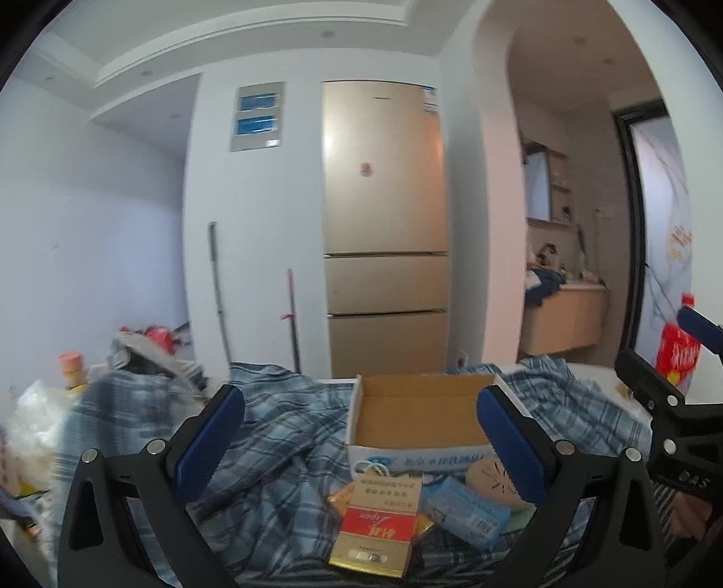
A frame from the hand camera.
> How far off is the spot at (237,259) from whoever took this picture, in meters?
1.563 m
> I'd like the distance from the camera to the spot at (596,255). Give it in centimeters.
154.7 cm
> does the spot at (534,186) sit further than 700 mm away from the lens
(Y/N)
Y
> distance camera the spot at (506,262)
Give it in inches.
49.9 in
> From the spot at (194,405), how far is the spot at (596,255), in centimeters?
239.0 cm
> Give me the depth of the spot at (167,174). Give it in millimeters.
2707 mm
